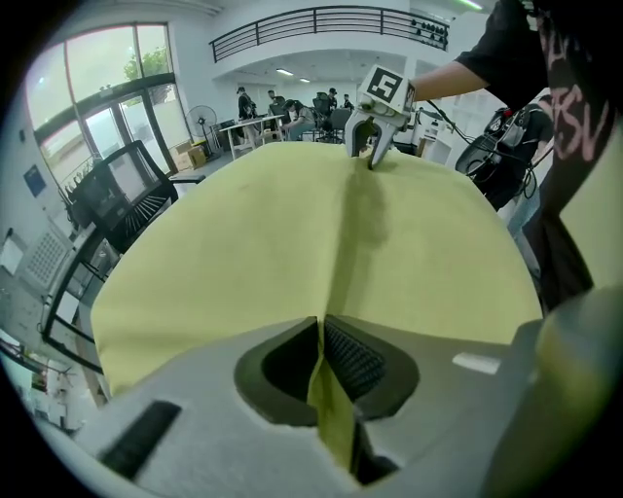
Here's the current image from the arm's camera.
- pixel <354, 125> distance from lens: 27cm
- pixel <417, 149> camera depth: 249cm
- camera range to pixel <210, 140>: 294cm
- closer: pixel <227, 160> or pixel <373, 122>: Pixel <373, 122>
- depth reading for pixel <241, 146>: 179cm
